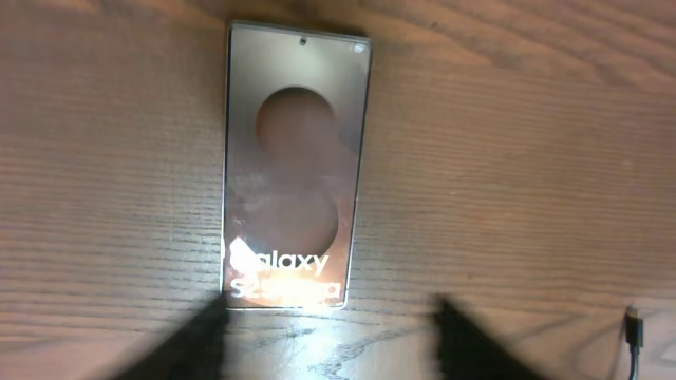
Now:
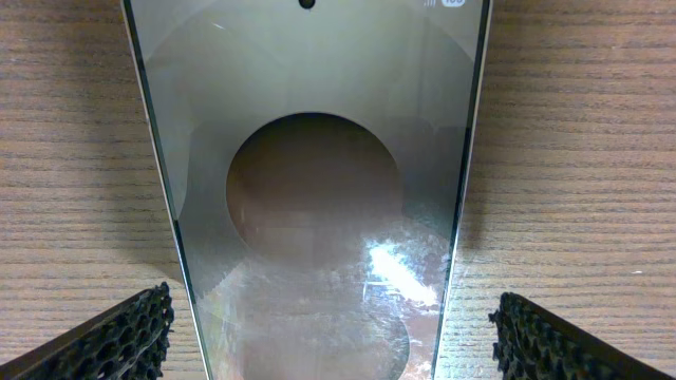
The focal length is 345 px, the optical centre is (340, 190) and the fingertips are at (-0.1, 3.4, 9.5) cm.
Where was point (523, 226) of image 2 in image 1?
[393, 161]
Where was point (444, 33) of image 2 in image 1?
[354, 61]
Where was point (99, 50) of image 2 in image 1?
[206, 54]
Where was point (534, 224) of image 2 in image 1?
[398, 160]
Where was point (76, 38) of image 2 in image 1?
[197, 48]
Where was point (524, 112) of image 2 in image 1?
[389, 101]
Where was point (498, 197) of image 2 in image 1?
[378, 142]
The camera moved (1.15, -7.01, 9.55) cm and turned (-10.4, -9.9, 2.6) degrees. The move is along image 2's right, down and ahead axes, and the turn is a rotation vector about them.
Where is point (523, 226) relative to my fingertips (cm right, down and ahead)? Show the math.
Same point in image 1: (393, 161)
Lens distortion: small
With the camera's turn undone = (393, 161) rotated by (10.4, 9.9, -2.6) degrees = (456, 89)
Disparity in y = 89 - 226 = -137 px
Pixels from centre = 89 - 190 = -101 px
Depth = (focal length * move down - pixels from centre * move ahead) / disparity = (345 * (-7.01) - (-101) * 9.55) / (-137) = (-2418.45 - (-964.55)) / (-137) = -1453.9 / (-137) = 10.6 cm
Right of the camera = (x - centre x) * depth / focal length = (523 - 340) * 10.6 / 345 = 5.6 cm
Down from the camera = (y - centre y) * depth / focal length = (226 - 190) * 10.6 / 345 = 1.1 cm
From the fingertips = (right, down, depth) - fingertips = (5.6, 1.1, 10.6) - (-0.1, 3.4, 9.5) = (5.7, -2.3, 1.1) cm
Between the fingers? no
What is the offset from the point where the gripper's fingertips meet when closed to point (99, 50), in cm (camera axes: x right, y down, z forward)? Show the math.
Same point in image 1: (206, 54)
Lens distortion: small
With the camera's turn undone = (206, 54) rotated by (10.4, 9.9, -2.6) degrees = (255, -9)
Disparity in x = 255 - 99 = 156 px
Pixels from centre = 255 - 340 = -85 px
Depth = (focal length * move right - pixels from centre * move ahead) / disparity = (345 * 1.15 - (-85) * 9.55) / 156 = (396.75 - (-811.75)) / 156 = 1208.5 / 156 = 7.7 cm
Right of the camera = (x - centre x) * depth / focal length = (99 - 340) * 7.7 / 345 = -5.4 cm
Down from the camera = (y - centre y) * depth / focal length = (50 - 190) * 7.7 / 345 = -3.1 cm
From the fingertips = (right, down, depth) - fingertips = (-5.4, -3.1, 7.7) - (-0.1, 3.4, 9.5) = (-5.3, -6.5, -1.8) cm
Between the fingers? no
